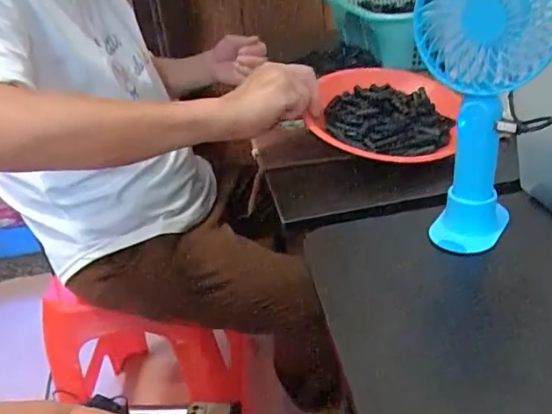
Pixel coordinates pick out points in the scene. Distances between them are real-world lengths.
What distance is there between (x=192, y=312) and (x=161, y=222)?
15.9cm

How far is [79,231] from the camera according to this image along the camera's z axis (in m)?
0.771

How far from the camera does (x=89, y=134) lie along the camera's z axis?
479mm

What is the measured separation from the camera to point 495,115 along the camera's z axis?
14.97 inches

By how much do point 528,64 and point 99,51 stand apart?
1.976 ft

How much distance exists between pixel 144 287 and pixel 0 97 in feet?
1.320

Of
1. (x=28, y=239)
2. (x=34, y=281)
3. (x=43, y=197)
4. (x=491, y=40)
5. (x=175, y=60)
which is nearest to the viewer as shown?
(x=491, y=40)

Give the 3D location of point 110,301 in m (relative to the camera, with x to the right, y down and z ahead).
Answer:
(-0.267, 0.152, 0.838)

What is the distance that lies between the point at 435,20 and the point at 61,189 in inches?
22.43

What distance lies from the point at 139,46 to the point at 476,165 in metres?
0.605

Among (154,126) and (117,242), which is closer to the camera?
(154,126)

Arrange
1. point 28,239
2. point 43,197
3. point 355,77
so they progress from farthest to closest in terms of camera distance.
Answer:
point 28,239
point 43,197
point 355,77

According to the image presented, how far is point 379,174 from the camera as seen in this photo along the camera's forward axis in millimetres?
523

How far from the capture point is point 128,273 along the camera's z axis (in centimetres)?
80.2

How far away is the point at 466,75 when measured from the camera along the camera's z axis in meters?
0.391

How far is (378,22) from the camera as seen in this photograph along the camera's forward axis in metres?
0.867

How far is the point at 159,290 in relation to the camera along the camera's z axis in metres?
0.817

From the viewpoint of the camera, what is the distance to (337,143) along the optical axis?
53.5cm

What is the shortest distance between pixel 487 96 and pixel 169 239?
538mm

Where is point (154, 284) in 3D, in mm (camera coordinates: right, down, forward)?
(-189, 122, 809)

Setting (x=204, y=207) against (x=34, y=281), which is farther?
(x=34, y=281)

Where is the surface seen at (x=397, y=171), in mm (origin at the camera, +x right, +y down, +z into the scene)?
(123, -36, 511)

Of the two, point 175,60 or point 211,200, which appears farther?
point 175,60
